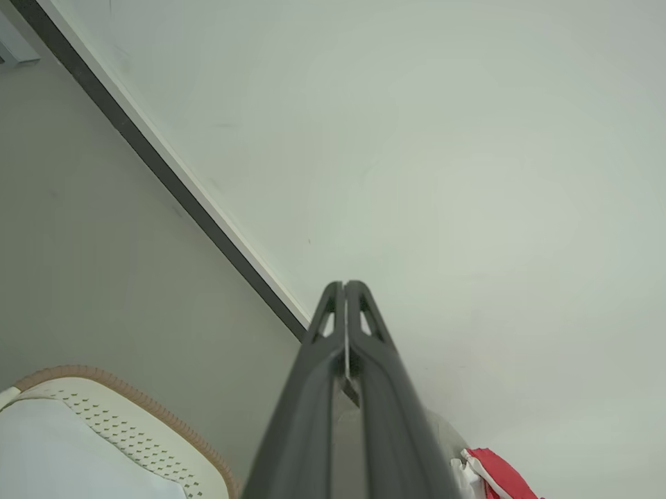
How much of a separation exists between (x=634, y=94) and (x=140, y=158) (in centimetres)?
87.3

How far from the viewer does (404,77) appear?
1.797 ft

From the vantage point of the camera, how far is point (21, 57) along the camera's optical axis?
18.03 inches

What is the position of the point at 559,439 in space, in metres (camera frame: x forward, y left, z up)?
(0.972, -0.695, -0.584)

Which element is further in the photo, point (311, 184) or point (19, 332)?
point (311, 184)

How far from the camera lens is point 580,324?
0.746m

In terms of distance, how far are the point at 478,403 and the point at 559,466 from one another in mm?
442

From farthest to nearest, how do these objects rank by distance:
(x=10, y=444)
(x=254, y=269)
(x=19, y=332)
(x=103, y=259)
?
(x=254, y=269), (x=103, y=259), (x=19, y=332), (x=10, y=444)

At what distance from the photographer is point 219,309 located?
70.8 centimetres

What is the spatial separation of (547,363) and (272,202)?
2.553 feet

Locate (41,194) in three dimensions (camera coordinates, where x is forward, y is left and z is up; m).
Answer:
(0.493, 0.428, 0.082)

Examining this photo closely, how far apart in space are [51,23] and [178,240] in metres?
0.419

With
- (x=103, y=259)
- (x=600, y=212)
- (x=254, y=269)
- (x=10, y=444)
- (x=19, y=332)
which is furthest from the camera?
(x=254, y=269)

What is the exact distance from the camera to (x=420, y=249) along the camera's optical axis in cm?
70.6

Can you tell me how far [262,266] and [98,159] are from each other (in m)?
0.368

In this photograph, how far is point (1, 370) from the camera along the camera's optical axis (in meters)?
0.373

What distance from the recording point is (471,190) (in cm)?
62.8

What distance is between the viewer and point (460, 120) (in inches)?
22.42

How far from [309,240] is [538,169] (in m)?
0.454

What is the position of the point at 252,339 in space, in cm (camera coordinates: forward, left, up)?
(75.6, 18.1, -20.4)

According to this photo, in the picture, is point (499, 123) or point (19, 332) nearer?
point (19, 332)

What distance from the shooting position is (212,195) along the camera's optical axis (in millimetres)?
709

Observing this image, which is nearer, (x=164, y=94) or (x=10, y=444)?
(x=10, y=444)
